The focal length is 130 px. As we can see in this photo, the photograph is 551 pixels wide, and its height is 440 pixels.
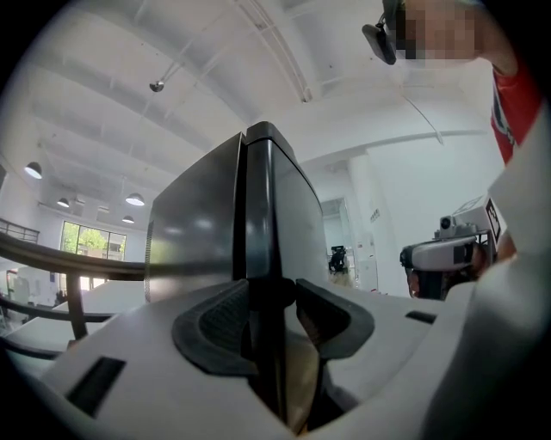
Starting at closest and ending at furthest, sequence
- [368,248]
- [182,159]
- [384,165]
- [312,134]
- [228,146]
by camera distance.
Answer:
[228,146] < [384,165] < [312,134] < [368,248] < [182,159]

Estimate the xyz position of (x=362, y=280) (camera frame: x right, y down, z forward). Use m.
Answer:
(1.588, 1.129, 2.010)

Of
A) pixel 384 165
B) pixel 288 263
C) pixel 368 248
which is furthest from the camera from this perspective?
pixel 368 248

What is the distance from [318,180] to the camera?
12.197ft

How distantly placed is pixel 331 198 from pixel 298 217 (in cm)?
370.5

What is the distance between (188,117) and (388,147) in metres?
3.710

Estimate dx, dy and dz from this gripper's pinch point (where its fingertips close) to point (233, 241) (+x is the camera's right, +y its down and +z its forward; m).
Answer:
(-0.045, -0.034, 0.000)

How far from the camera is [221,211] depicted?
12.0 cm

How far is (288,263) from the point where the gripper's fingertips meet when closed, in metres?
0.015

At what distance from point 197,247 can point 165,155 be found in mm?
4629

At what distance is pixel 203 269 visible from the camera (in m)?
0.118

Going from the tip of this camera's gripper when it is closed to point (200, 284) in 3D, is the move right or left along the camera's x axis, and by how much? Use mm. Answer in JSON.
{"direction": "left", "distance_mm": 86}

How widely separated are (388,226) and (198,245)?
65.47 inches

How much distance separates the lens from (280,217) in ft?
0.368

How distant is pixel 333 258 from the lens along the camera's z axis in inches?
200.30

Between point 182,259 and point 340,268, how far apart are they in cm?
582.8

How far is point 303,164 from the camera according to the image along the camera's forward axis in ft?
5.478

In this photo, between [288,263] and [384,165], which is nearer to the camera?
[288,263]

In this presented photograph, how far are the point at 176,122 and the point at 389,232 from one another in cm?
437.5

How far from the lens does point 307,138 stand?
64.86 inches

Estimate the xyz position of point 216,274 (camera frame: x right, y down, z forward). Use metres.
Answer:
(-0.055, 0.052, 0.111)

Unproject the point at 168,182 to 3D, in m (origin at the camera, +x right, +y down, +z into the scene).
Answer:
(-3.973, -1.371, 3.941)

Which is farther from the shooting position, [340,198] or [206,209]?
[340,198]

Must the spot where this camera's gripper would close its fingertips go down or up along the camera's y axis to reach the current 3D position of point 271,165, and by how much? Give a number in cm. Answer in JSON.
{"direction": "up", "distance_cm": 10.4}

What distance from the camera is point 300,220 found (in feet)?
0.463

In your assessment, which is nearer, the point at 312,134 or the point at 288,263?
the point at 288,263

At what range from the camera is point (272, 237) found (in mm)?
104
